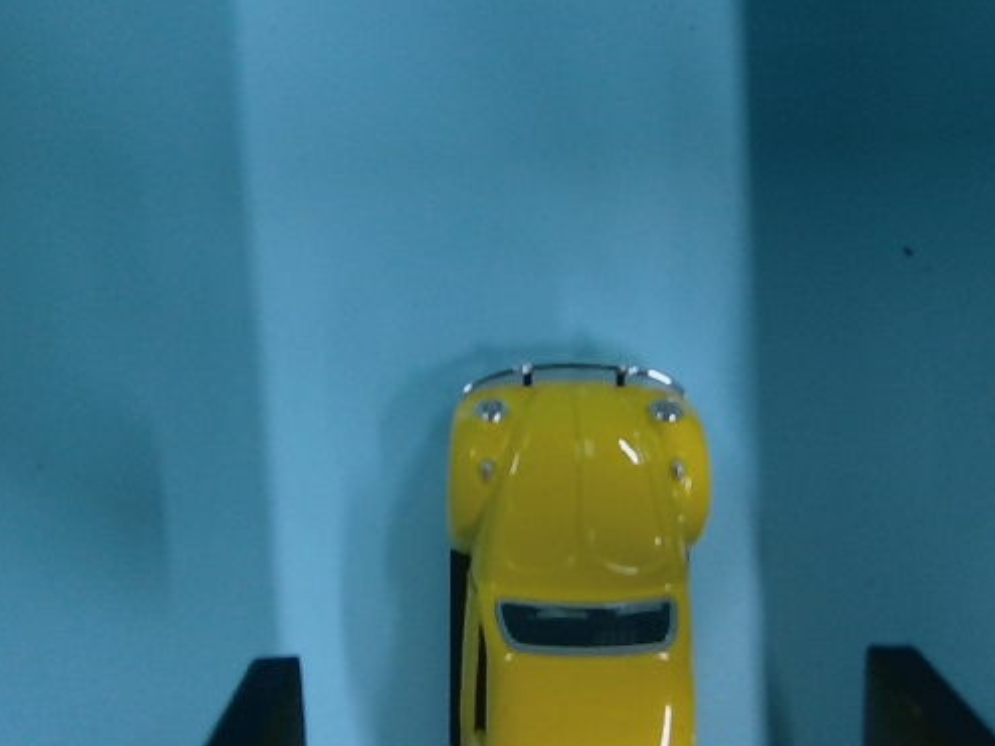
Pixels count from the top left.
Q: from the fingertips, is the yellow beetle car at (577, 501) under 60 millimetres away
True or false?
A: True.
